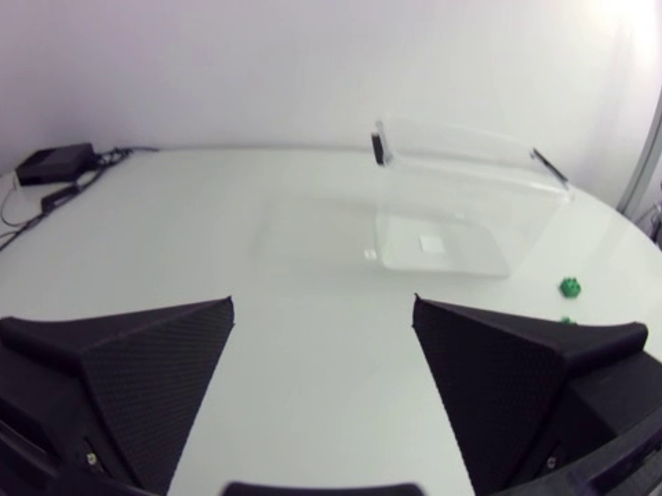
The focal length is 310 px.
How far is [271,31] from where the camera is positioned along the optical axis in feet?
1.790

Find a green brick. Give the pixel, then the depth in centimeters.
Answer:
(571, 287), 42.5 centimeters

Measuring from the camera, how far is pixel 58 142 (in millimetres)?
615

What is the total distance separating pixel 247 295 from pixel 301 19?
0.568 metres

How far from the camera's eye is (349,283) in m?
0.429

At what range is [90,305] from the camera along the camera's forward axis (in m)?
0.337

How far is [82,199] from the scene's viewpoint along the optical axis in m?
0.513

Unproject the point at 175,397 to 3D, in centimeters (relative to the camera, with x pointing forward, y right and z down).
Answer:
(6.6, -3.8, 3.9)

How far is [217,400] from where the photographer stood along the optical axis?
0.932 ft

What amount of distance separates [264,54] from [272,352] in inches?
23.62

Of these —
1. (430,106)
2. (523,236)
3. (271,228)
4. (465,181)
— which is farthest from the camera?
(430,106)

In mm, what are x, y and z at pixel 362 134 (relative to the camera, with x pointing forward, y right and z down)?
(740, 79, -282)

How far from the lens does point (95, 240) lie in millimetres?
431

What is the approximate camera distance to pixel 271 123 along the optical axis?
0.697 meters

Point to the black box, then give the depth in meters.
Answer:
(68,163), 0.530 meters

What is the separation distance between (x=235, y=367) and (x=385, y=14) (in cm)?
71.7

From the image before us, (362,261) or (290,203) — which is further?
(290,203)

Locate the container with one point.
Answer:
(466, 193)

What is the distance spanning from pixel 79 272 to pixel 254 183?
1.229ft

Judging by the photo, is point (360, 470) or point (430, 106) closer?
point (360, 470)
